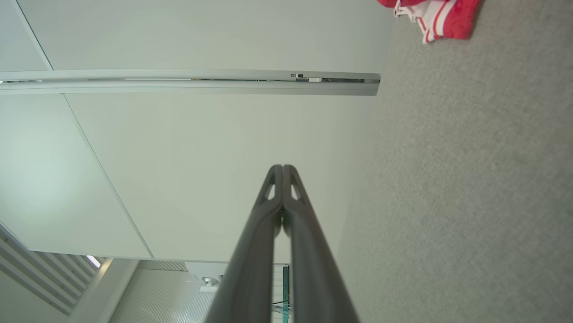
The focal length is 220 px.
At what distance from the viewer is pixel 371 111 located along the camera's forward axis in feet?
2.189

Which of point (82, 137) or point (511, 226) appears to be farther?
point (82, 137)

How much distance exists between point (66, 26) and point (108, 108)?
23.9cm

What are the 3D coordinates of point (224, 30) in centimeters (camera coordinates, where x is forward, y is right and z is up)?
(55.9, -15.4, 33.1)

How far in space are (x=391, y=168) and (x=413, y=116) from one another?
0.075 metres

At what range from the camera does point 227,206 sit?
94.0cm

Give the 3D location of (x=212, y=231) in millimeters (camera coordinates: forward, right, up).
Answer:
(1045, -348, -347)

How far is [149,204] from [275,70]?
798mm

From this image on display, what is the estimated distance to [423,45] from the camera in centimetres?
22.1

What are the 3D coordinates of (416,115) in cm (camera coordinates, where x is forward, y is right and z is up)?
(23.1, 14.0, 4.6)

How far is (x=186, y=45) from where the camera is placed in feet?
1.907

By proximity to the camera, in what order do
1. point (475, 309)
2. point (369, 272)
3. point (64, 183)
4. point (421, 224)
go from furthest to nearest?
point (64, 183) > point (369, 272) > point (421, 224) > point (475, 309)

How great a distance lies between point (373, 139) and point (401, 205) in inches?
5.31

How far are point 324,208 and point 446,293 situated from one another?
76.7 centimetres

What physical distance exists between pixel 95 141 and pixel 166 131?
0.282 meters

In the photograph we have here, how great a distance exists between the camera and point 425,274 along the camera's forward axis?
8.17 inches

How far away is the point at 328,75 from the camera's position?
2.032 ft

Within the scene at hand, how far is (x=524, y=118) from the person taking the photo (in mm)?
121

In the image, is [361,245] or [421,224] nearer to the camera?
[421,224]

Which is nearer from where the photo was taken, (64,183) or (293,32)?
(293,32)

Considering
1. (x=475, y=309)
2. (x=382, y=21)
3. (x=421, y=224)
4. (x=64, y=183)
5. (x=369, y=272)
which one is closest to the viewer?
(x=475, y=309)

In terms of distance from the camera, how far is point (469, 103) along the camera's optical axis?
161 millimetres

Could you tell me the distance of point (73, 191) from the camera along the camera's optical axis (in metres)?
0.912
